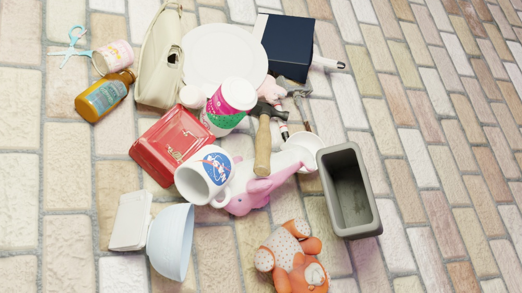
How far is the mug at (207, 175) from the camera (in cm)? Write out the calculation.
Edge pixels: (180, 195), (230, 155)
Actual size parallel to the image plane: about 12.8 cm
Apparent size = sqrt((230 - 180)^2 + (195 - 155)^2) = 64 px
Focal length: about 480 px
Depth = focal length * actual size / apparent size = 480 * 12.8 / 64 = 96.0 cm
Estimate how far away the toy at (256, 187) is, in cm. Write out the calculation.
Edge pixels: (213, 207), (299, 145)
Actual size parallel to the image plane: about 23.8 cm
Apparent size = sqrt((299 - 213)^2 + (207 - 145)^2) = 106 px
Depth = focal length * actual size / apparent size = 480 * 23.8 / 106 = 107.8 cm
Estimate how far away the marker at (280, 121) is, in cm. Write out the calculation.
Edge pixels: (276, 102), (286, 141)
Actual size parallel to the image plane: about 10.5 cm
Apparent size = sqrt((286 - 276)^2 + (141 - 102)^2) = 40 px
Depth = focal length * actual size / apparent size = 480 * 10.5 / 40 = 126.0 cm
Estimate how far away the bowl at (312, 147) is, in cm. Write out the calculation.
Edge pixels: (305, 131), (305, 173)
Actual size parallel to the image plane: about 10.7 cm
Apparent size = 173 - 131 = 42 px
Depth = focal length * actual size / apparent size = 480 * 10.7 / 42 = 122.3 cm
